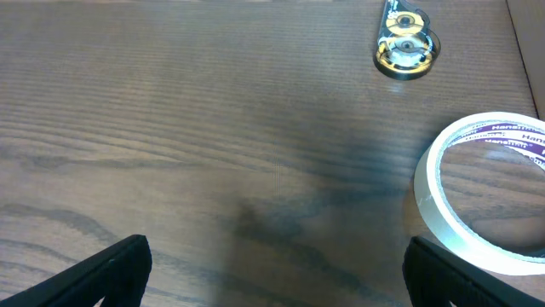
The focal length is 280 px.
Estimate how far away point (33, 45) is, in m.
0.294
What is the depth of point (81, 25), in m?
0.299
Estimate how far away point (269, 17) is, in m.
0.264
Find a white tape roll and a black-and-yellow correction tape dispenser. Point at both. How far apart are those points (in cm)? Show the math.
White tape roll: at (513, 130), depth ≈ 16.8 cm
Black-and-yellow correction tape dispenser: at (410, 45), depth ≈ 21.2 cm
Gap in the image plane ≈ 8.1 cm
Depth gap = 21.2 − 16.8 = 4.4 cm
Total distance = √(gap in the image plane² + depth gap²) = √(8.1² + 4.4²) = 9.2 cm
